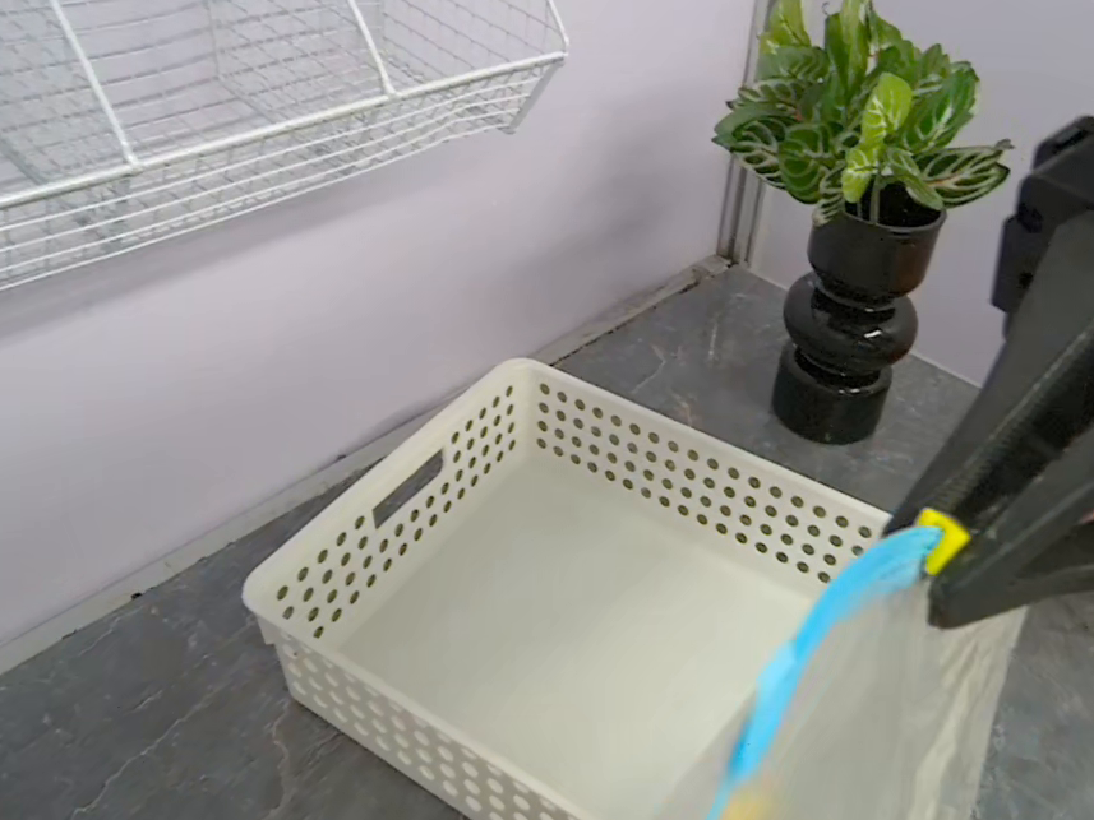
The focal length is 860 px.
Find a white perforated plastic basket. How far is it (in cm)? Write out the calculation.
Position in the image: (545, 593)
Edges: (403, 770), (666, 417)
Size in pixels = √((666 - 403)² + (770 - 417)²) = 440 px
Physical size ≈ 26.5 cm
Distance = focal length × physical size / size in pixels = 860 × 26.5 / 440 = 51.8 cm
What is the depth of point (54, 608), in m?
0.54
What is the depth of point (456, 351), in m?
0.72
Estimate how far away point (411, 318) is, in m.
0.67
